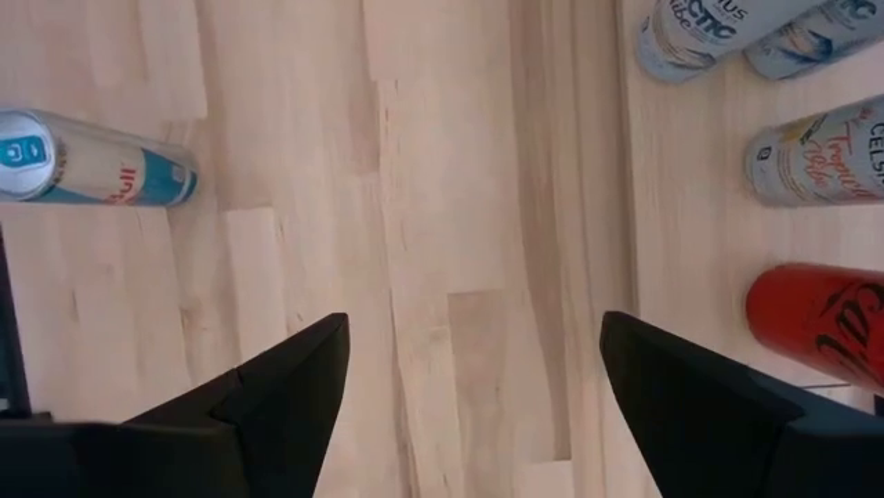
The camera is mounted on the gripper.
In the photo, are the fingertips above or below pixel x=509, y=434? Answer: Above
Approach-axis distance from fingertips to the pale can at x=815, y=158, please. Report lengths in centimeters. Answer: 15.5 cm
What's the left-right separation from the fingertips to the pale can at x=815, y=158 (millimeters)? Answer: Right by 200 mm
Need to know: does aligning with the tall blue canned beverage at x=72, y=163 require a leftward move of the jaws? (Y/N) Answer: Y
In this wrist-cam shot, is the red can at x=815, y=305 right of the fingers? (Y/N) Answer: Y
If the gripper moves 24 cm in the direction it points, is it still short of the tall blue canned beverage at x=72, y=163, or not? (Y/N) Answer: N
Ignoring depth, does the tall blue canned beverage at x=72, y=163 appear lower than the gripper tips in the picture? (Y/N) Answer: N
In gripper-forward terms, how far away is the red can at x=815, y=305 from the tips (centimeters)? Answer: 13.2 cm
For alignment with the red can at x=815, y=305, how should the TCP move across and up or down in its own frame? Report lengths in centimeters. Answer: Right by 20.6 cm, then down by 6.2 cm
